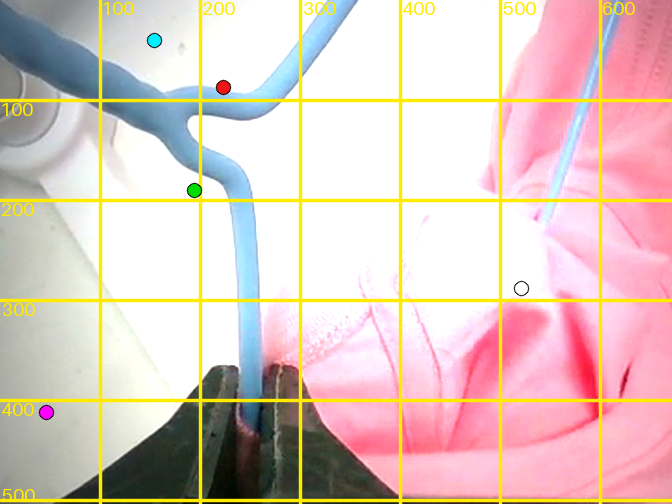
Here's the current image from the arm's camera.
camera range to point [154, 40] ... 30 centimetres.
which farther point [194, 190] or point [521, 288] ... Point [194, 190].
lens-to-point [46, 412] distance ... 30 centimetres.
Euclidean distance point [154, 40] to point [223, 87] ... 4 centimetres.
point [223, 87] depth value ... 30 centimetres.
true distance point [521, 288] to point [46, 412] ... 23 centimetres.
